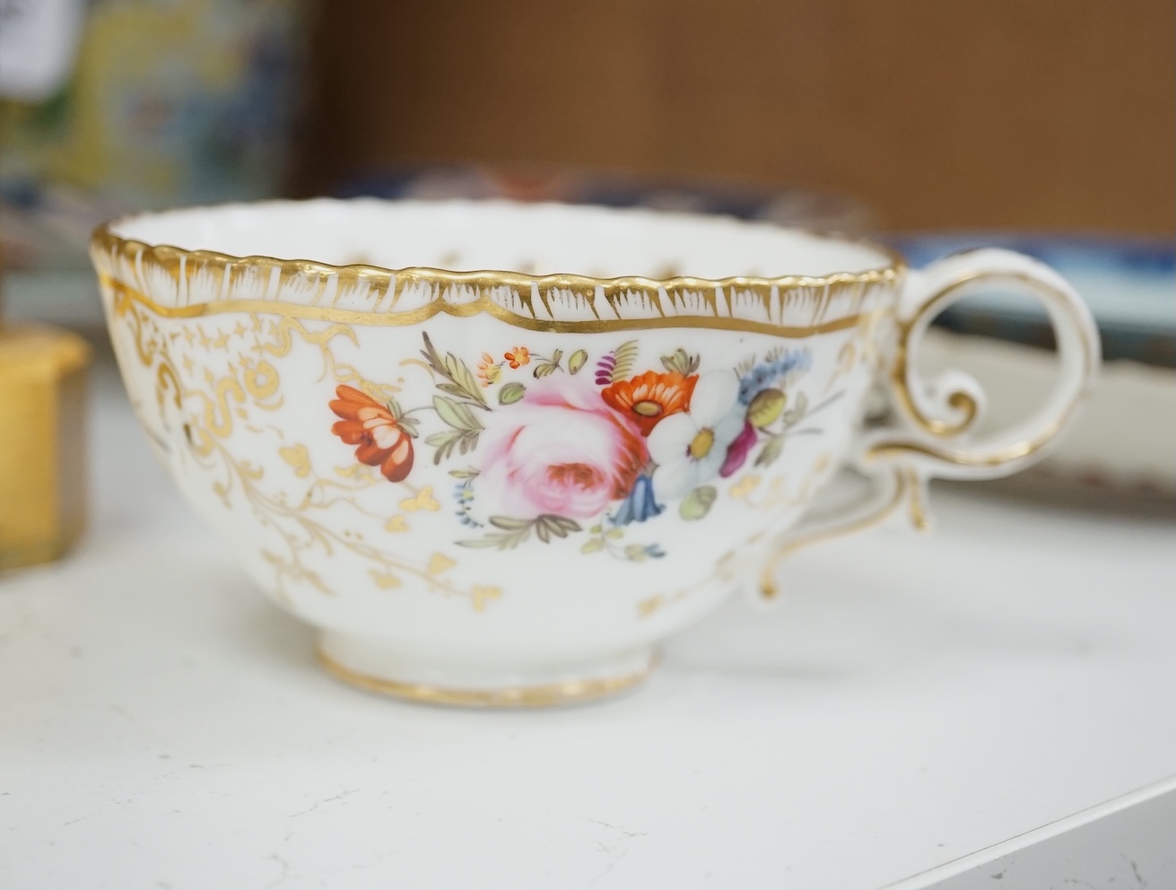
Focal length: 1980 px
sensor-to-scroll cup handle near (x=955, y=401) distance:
255 millimeters.
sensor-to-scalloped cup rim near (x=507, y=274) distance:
212 millimeters.
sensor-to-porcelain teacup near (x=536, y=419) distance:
217 millimeters.
